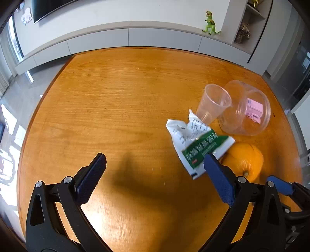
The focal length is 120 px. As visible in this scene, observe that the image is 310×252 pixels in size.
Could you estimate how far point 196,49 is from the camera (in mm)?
884

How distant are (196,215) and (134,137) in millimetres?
133

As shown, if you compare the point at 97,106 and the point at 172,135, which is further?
the point at 97,106

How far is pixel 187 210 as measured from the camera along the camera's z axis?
11.5 centimetres

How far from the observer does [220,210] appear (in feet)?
0.369

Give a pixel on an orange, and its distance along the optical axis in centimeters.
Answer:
[246, 158], 10.9 centimeters

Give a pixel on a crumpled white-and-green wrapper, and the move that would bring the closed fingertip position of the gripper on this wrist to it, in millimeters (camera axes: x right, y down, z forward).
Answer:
[197, 143], offset (50, -13, 2)

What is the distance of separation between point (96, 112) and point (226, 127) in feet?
0.718

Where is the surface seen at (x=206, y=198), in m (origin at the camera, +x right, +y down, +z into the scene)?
(0.066, 0.096, 0.123)

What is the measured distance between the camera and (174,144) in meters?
0.155

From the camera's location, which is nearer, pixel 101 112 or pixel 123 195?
pixel 123 195

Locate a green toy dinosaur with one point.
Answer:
(210, 23)

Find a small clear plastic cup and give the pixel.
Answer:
(213, 104)

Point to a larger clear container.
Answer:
(246, 110)

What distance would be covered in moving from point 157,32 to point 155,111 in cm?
92.3

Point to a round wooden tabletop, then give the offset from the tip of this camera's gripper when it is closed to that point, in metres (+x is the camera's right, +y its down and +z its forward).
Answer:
[120, 100], offset (-0.058, -0.074, 0.060)

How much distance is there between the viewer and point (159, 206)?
0.384 feet

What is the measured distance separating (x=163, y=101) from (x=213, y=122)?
0.092 m

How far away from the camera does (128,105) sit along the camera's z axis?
0.188 m

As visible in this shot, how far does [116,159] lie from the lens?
143mm

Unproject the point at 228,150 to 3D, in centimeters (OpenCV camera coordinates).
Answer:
(8.9, 3.1, 12.3)

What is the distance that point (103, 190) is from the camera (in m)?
0.121

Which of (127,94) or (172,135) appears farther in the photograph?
(127,94)
